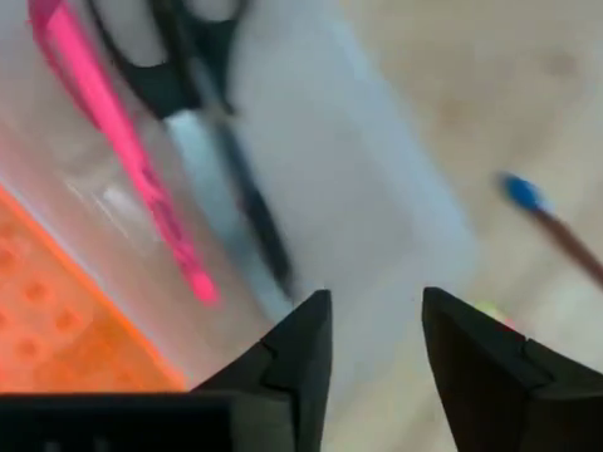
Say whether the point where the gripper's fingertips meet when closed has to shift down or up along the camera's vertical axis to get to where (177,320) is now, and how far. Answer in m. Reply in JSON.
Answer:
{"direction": "down", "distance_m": 0.023}

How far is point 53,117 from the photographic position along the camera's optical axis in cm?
18.1

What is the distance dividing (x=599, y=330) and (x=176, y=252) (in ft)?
0.952

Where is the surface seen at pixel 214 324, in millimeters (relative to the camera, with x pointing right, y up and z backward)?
(-41, -47, -197)

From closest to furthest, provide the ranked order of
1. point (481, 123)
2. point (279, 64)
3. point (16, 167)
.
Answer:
1. point (16, 167)
2. point (279, 64)
3. point (481, 123)

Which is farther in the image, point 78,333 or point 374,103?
point 374,103

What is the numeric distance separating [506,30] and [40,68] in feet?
0.838

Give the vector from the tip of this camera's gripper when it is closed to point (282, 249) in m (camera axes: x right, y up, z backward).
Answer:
(-0.029, 0.008, -0.098)

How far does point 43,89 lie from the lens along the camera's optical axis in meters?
0.180

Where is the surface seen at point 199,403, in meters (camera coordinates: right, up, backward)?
(-0.009, -0.016, -0.036)

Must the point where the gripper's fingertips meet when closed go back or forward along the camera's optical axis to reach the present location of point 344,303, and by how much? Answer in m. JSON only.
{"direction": "forward", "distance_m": 0.110}

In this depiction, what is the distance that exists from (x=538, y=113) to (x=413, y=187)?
109mm

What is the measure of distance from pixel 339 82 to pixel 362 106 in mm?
17

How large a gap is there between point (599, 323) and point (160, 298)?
0.292 m

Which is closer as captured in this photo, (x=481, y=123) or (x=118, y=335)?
(x=118, y=335)

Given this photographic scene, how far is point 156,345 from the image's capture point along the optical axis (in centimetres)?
19.3

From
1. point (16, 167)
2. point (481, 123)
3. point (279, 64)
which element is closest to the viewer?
point (16, 167)

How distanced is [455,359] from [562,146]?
0.244 m

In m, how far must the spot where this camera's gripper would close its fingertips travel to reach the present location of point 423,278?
0.135

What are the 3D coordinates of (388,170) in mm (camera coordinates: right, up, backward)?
(49, 31, -224)

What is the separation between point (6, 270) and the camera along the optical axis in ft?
0.583

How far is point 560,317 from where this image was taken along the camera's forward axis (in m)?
0.262

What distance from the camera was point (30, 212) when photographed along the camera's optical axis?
0.588 feet

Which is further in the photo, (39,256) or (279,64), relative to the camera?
(279,64)

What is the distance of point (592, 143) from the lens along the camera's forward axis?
0.879 ft

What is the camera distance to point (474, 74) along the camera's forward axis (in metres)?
0.242

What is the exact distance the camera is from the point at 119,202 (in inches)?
7.37
